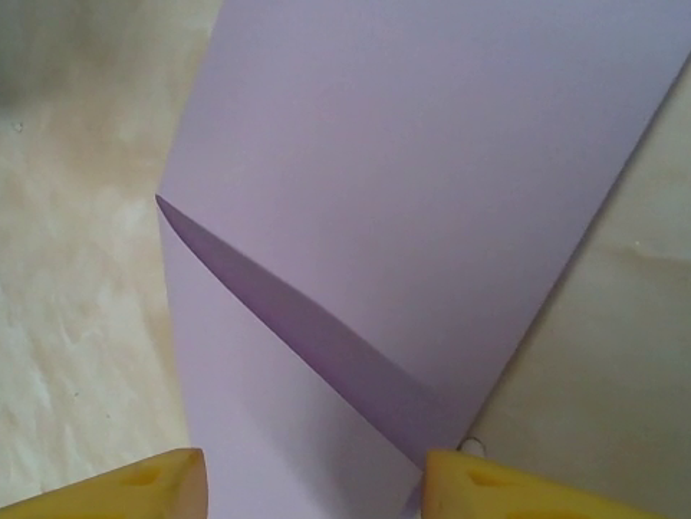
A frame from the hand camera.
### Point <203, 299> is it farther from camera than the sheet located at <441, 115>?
yes

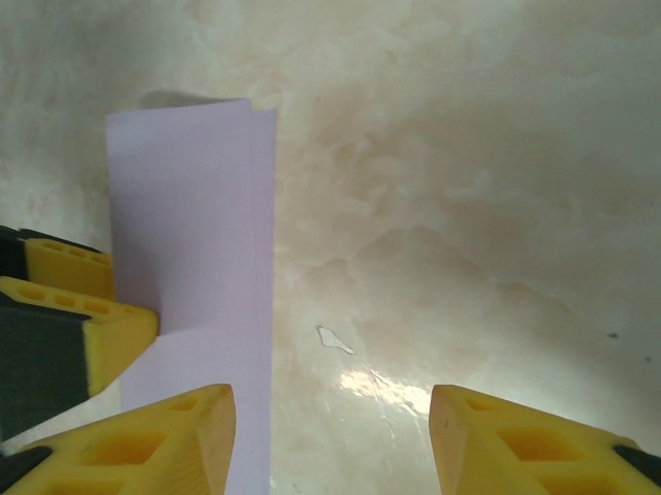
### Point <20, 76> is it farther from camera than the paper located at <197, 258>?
yes

